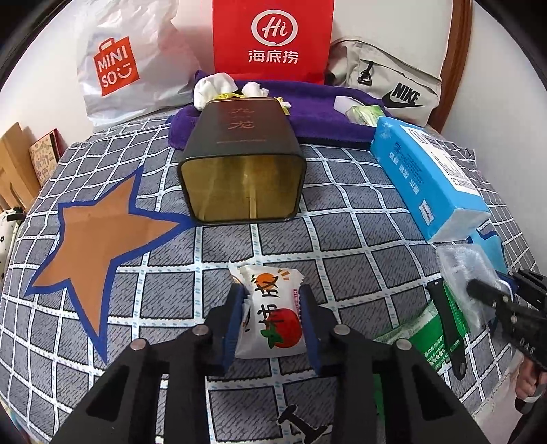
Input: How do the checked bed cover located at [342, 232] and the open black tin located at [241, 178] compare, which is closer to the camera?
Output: I'd say the open black tin.
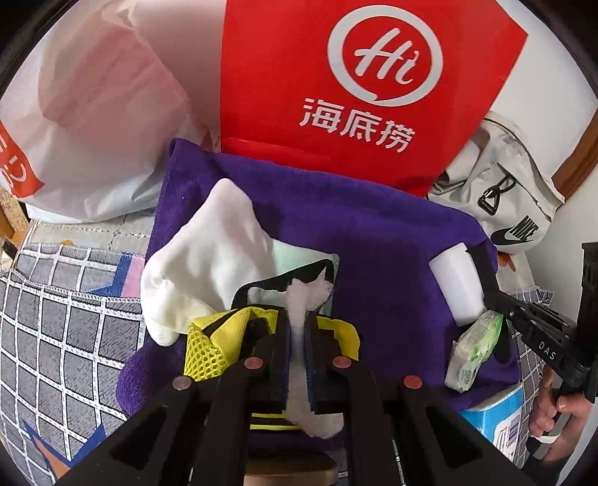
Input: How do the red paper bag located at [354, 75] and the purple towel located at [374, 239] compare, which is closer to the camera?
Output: I'd say the red paper bag.
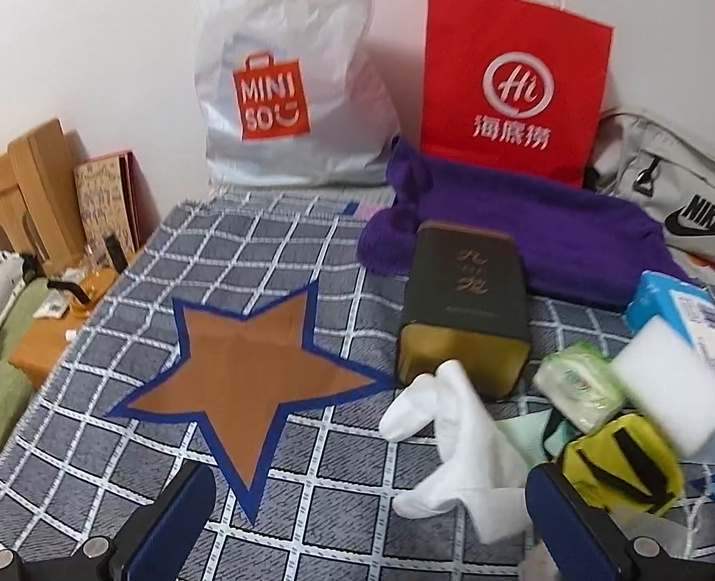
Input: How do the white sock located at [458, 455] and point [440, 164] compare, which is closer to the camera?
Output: I'd say the white sock located at [458, 455].
